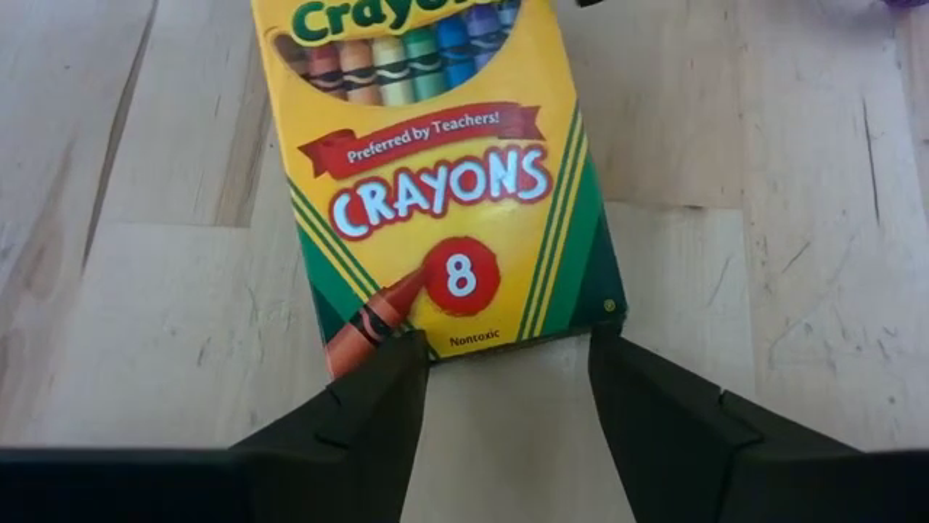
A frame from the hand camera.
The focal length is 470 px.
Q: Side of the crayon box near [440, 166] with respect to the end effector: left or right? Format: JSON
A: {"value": "left"}
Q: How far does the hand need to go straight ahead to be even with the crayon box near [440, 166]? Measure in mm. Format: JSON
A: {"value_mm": 8}
